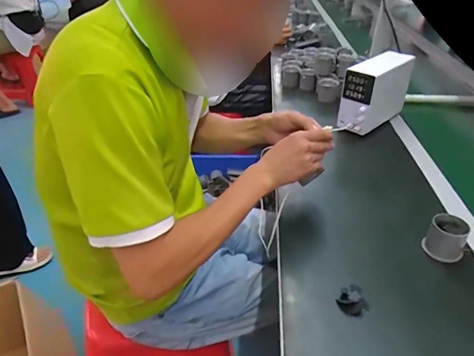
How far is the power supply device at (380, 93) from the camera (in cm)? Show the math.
Endpoints: (384, 52), (367, 133)
Real size ≈ 20.6 cm
Size in pixels = √((384 − 367)² + (133 − 52)²) = 83 px
Focal length ≈ 370 px
Depth = focal length × real size ÷ size in pixels = 370 × 20.6 ÷ 83 = 91.8 cm
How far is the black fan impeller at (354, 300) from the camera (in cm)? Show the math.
Endpoints: (344, 287), (358, 316)
Real size ≈ 4.4 cm
Size in pixels = √((358 − 344)² + (316 − 287)²) = 32 px
Depth = focal length × real size ÷ size in pixels = 370 × 4.4 ÷ 32 = 50.9 cm
